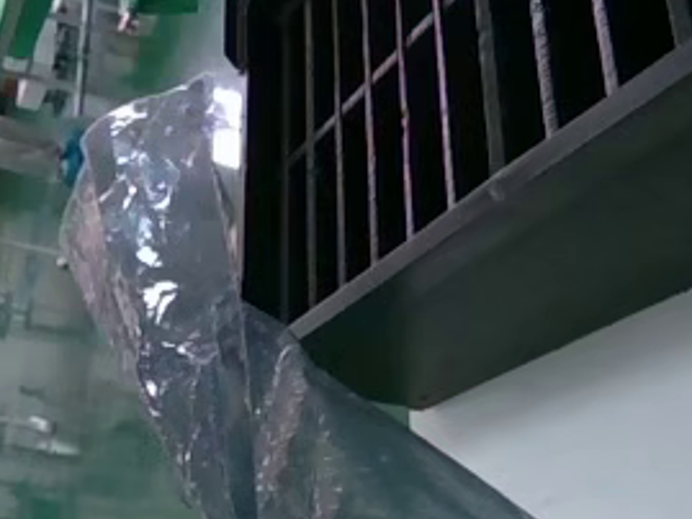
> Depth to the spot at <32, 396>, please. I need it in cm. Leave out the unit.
575.2
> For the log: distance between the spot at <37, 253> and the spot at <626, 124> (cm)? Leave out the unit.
626.0
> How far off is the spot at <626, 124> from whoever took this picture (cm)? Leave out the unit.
39.8
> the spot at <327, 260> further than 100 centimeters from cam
nope
